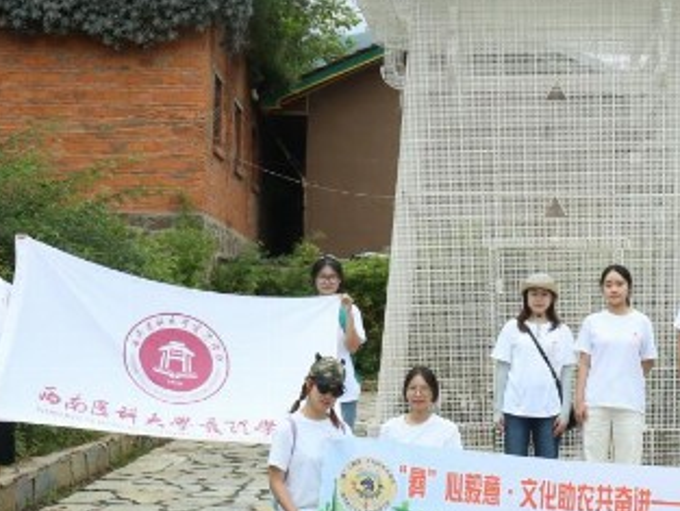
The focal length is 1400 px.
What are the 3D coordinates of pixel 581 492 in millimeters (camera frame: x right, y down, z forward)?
(1210, 1191, 6988)

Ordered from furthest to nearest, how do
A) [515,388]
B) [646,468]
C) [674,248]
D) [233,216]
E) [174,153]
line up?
[233,216] → [174,153] → [674,248] → [515,388] → [646,468]

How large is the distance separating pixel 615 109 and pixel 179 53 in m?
7.82

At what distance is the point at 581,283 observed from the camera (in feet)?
38.6

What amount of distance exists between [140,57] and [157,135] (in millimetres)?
1024

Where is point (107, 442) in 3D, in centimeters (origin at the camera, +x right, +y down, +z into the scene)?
(-192, 155, 1189)

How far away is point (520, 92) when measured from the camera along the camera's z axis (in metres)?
12.0

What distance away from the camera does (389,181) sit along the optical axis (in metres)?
25.5

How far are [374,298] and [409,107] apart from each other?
7.44 metres

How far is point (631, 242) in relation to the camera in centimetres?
1170

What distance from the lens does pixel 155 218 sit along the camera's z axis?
59.9ft

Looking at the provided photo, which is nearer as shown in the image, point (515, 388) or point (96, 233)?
point (515, 388)

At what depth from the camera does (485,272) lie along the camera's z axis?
11900 mm

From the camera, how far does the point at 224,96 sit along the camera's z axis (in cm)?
2017

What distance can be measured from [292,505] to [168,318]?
1.72 meters

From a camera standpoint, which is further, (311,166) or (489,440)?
(311,166)

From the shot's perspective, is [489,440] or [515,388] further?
[489,440]

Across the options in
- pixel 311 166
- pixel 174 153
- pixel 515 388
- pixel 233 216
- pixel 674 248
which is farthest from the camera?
pixel 311 166

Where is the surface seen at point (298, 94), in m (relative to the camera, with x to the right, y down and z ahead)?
(-0.73, -2.88, 25.25)

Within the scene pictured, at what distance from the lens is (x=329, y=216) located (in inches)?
1014

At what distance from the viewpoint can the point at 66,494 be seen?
10.4 meters

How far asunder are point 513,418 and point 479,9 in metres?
4.94

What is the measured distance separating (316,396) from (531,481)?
3.85ft
